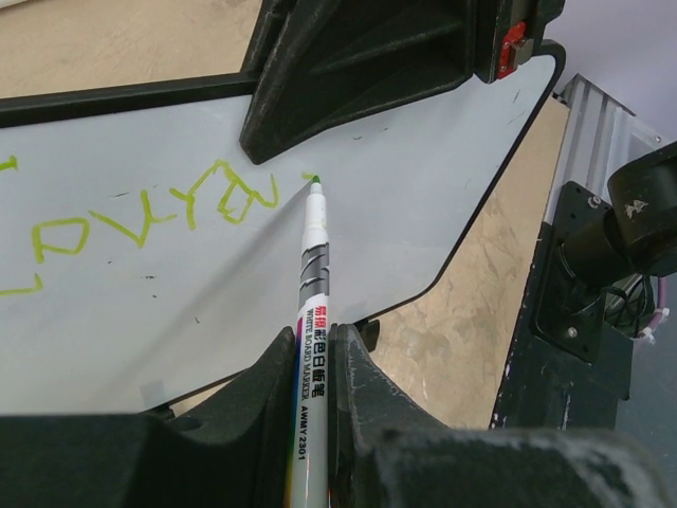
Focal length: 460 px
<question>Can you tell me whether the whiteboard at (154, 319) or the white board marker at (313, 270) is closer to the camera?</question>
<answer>The white board marker</answer>
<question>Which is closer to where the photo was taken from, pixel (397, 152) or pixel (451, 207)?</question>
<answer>Pixel (397, 152)</answer>
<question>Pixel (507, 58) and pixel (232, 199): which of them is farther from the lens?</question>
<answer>Pixel (232, 199)</answer>
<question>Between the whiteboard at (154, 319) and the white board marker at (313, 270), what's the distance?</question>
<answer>0.097 m</answer>
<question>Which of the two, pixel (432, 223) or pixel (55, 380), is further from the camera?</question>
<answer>Pixel (432, 223)</answer>
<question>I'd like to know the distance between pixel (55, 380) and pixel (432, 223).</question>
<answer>0.211 m</answer>
